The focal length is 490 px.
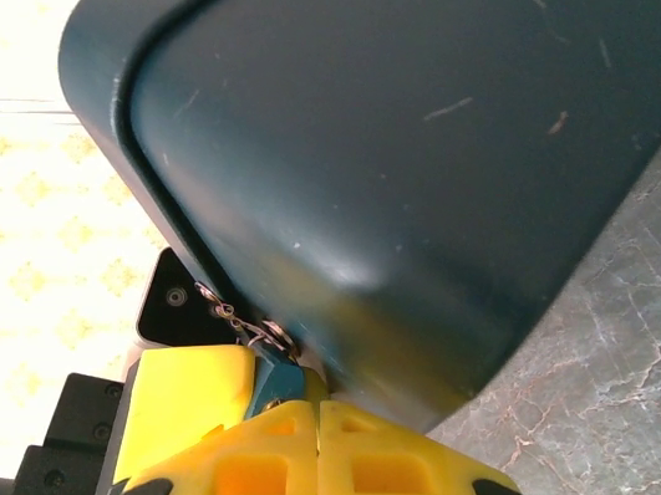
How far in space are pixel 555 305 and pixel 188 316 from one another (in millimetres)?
164

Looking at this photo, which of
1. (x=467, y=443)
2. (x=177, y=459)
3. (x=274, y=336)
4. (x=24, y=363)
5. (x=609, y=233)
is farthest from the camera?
(x=24, y=363)

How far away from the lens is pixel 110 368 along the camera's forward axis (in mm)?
686

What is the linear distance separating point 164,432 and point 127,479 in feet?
0.039

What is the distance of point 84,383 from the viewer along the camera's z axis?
0.168 m

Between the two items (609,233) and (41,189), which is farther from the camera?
(41,189)

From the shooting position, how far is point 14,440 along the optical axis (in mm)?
637

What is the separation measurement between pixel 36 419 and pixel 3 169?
370 mm

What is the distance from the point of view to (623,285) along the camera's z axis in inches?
7.45

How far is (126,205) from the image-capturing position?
749 millimetres

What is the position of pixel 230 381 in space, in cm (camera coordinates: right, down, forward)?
(-2.4, 3.2, 11.5)

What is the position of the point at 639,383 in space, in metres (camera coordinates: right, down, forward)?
(0.116, 0.051, 0.184)

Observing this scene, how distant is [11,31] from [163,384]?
658 millimetres

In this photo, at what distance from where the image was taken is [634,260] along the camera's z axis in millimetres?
184

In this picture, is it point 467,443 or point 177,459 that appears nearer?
point 177,459

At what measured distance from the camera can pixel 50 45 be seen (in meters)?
0.617

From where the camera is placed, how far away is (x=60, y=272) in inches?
27.61

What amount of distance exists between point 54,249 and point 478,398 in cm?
65.4

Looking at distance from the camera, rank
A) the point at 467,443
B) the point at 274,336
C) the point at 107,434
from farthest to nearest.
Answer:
the point at 467,443
the point at 107,434
the point at 274,336

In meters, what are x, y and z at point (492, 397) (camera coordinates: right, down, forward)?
(0.092, 0.085, 0.278)

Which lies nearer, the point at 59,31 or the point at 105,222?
the point at 59,31

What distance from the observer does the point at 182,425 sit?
110mm

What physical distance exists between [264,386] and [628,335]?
15.0 centimetres
